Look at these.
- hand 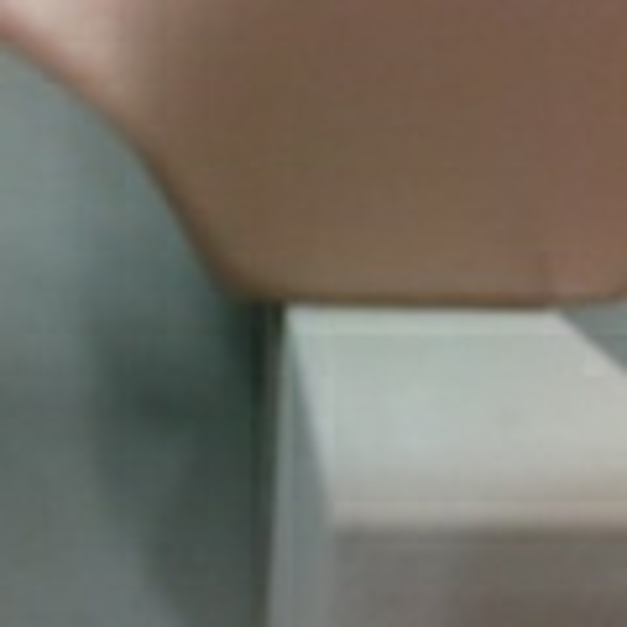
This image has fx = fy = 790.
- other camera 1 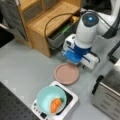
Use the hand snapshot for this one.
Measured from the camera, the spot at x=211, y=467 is 0.077 m away.
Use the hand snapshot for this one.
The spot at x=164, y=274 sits 0.070 m from the camera.
